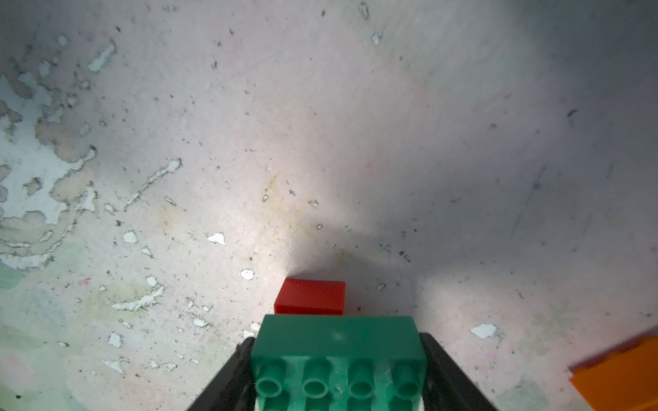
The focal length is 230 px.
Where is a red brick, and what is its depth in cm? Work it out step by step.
Location: (310, 297)
Edge pixels: (277, 296), (344, 298)
Apparent span = √((344 − 277)² + (298 − 296)²) = 67 px
True span ≈ 3.2 cm
Depth = focal length × true span ÷ apparent span = 230 × 3.2 ÷ 67 = 11.0 cm
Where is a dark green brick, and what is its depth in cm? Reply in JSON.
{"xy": [334, 334], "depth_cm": 8.4}
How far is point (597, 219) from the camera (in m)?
0.10
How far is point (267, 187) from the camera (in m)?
0.11
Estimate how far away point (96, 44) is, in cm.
9.6
